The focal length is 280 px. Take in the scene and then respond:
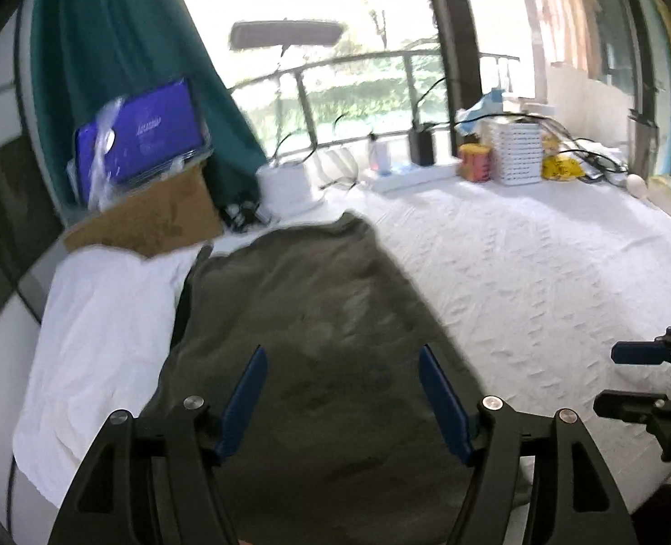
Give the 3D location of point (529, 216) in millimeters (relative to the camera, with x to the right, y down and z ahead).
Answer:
(273, -81, 322)

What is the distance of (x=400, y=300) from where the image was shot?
227 mm

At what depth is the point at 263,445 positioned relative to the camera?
0.14 metres

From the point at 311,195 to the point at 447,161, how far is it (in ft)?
0.88

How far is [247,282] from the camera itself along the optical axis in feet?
0.92

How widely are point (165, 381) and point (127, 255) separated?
23.2 centimetres

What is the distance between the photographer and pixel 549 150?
0.38 m

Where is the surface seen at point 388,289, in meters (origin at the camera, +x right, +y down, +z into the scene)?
(0.045, 0.015, 0.239)

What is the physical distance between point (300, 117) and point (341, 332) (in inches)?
63.52

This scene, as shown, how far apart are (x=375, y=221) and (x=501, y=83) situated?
2.18m

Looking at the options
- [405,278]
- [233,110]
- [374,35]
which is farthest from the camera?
[374,35]

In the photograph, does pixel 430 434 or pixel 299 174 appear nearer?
pixel 430 434

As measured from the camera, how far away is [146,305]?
26.5 cm

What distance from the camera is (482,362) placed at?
180 mm

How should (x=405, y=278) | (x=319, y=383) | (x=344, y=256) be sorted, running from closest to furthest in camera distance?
(x=319, y=383) < (x=405, y=278) < (x=344, y=256)

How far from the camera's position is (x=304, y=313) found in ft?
0.79

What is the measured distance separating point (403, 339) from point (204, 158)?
0.37m

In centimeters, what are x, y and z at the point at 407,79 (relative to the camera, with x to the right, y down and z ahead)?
(42.9, -118.3, 137.8)

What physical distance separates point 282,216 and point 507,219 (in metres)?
0.34

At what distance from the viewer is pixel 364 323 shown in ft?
0.71

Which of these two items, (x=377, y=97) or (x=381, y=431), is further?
(x=377, y=97)

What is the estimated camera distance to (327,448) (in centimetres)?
14.1

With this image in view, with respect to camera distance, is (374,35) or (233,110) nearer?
(233,110)
